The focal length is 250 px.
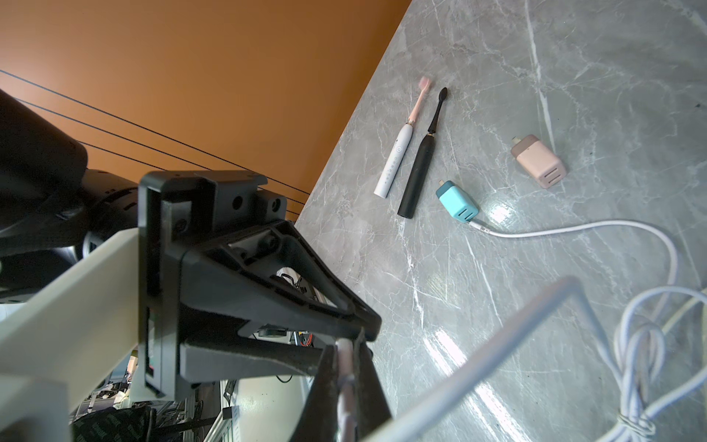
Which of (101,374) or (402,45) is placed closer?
(101,374)

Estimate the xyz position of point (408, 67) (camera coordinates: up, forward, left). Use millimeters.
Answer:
(294, 527, -133)

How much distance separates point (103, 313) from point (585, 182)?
0.389 meters

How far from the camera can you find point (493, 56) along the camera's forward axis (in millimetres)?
379

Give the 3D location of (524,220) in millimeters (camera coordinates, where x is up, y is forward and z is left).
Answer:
(-6, 294, -212)

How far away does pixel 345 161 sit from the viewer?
62.0cm

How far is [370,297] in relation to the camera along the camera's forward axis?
444mm

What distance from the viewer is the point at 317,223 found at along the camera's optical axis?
64.9 cm

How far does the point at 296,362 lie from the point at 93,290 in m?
0.080

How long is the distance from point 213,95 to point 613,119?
66.6 cm

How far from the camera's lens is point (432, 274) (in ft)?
1.196

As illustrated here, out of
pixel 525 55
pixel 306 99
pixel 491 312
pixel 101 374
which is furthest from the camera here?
pixel 306 99

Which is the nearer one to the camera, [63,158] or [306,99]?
[63,158]

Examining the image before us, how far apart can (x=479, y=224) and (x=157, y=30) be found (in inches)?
25.61

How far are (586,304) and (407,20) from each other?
2.003 feet

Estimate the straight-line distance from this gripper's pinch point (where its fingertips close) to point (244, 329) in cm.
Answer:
5.6

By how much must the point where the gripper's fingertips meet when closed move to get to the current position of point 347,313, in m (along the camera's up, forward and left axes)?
(0.010, 0.015, 0.000)

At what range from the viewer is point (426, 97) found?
465mm

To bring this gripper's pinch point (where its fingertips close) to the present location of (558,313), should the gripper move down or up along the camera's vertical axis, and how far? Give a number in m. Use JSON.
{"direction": "down", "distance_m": 0.042}

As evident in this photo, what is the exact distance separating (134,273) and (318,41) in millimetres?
625

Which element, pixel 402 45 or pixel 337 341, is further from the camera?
pixel 402 45

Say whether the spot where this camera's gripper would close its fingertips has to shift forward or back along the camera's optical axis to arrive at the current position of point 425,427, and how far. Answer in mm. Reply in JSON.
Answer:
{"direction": "back", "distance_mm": 18}

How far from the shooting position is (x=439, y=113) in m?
0.420

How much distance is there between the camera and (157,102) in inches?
20.51

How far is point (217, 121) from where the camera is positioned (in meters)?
0.580

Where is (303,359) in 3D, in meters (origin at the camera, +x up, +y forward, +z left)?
(-0.057, 0.106, 0.018)

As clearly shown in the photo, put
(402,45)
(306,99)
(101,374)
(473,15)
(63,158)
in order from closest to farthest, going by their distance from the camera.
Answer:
(101,374) < (63,158) < (473,15) < (402,45) < (306,99)
